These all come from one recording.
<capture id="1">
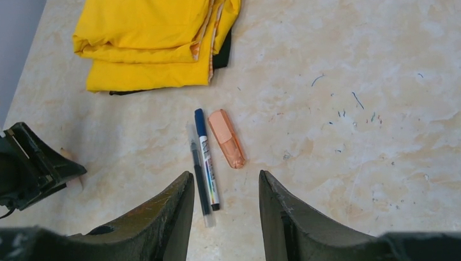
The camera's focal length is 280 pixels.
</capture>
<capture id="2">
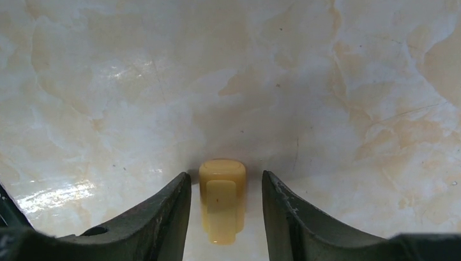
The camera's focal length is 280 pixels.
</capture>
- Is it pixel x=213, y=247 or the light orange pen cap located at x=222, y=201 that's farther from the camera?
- Pixel x=213, y=247.
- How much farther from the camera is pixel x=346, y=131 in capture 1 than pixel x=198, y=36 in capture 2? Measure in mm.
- 181 mm.
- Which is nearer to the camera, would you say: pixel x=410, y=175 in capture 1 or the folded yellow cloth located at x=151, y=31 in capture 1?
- Pixel x=410, y=175 in capture 1.
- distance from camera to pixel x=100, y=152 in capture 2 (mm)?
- 146 mm.
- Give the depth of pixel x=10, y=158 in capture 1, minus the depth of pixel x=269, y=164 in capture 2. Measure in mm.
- 207 mm.
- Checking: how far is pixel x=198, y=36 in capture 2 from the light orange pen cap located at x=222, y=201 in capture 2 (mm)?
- 78 mm.
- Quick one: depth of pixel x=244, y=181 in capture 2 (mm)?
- 138 mm.
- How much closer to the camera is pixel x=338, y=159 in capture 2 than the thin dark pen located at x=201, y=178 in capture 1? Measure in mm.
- 213 mm.
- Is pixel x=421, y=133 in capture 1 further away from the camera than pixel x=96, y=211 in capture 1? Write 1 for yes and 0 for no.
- 0
